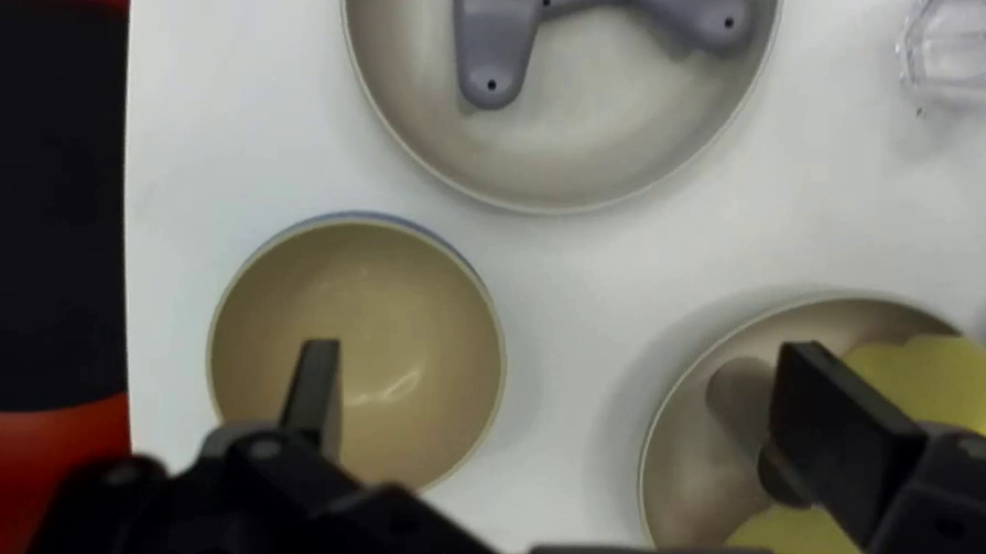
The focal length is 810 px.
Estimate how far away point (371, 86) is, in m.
0.416
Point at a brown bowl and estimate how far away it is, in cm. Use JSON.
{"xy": [405, 323], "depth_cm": 46.6}
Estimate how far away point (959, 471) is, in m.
0.111
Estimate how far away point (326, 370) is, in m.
0.144
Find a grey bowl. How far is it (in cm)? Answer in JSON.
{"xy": [567, 140], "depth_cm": 46.0}
